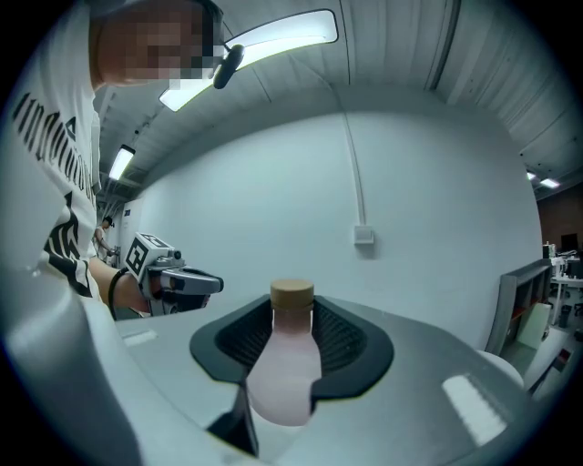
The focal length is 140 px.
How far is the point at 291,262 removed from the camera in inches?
28.57

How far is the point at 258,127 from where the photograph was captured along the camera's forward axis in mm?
975

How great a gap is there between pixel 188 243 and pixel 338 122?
1.49m

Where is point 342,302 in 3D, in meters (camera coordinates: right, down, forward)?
(0.245, 0.355, 0.606)

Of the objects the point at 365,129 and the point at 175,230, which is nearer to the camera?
the point at 365,129

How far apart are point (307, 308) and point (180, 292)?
22.2cm

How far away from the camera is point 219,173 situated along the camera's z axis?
101.2 centimetres

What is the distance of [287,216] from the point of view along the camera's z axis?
774 mm

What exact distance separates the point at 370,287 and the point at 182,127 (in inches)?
91.11

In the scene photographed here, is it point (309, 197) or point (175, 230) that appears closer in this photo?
point (309, 197)

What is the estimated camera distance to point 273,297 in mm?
93

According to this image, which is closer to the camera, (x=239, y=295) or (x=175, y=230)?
(x=239, y=295)

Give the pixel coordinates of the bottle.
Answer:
(284, 372)

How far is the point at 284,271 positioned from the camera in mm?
730

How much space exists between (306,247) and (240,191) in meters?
0.59

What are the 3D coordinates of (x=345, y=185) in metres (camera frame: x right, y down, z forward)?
(0.286, -0.244, 0.700)

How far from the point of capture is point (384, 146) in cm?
65.8

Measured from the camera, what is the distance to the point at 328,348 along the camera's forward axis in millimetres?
72
